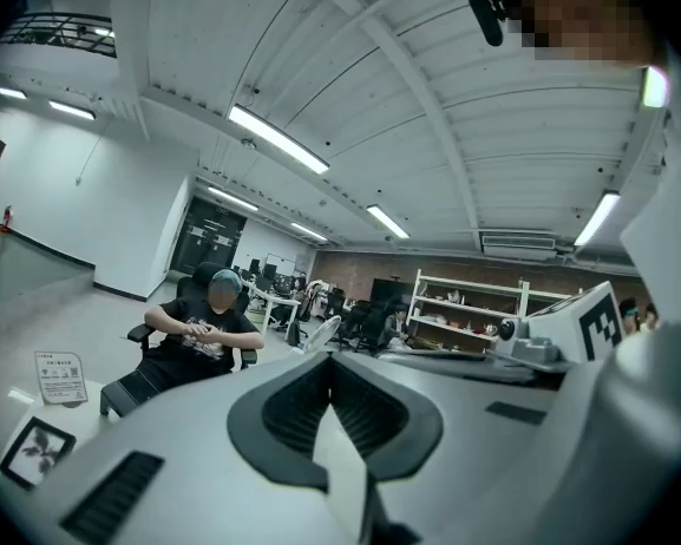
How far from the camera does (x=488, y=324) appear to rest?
9.137 ft

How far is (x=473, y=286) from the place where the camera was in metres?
2.918

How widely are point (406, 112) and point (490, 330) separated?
3.426 metres

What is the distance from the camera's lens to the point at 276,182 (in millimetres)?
3151

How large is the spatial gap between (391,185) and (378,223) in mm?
1354

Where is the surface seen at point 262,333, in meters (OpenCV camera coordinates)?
(-1.283, 1.023, 2.721)

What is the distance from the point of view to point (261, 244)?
15.159 ft

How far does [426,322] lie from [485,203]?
2.369m

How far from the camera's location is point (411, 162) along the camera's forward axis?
6.308 feet

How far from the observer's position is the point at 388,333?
2.813 meters

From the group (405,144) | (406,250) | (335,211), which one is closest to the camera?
(405,144)

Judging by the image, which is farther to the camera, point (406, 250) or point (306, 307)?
point (406, 250)

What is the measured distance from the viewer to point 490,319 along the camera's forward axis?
279.2cm

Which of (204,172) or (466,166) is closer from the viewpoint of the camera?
(466,166)

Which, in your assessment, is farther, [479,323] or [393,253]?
[393,253]

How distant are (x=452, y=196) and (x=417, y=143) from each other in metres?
1.111

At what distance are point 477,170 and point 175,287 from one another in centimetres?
619.2

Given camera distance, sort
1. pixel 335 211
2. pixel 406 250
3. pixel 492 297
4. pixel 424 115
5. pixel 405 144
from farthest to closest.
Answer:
pixel 406 250 > pixel 335 211 > pixel 492 297 > pixel 405 144 > pixel 424 115

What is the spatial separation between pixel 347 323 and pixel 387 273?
5.980ft

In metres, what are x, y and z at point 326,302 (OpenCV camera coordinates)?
(-0.366, 0.790, 4.594)

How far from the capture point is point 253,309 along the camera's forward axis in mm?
3420

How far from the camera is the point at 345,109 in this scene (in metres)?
1.390

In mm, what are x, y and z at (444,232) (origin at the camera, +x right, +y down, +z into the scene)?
(2175, -811, 3409)
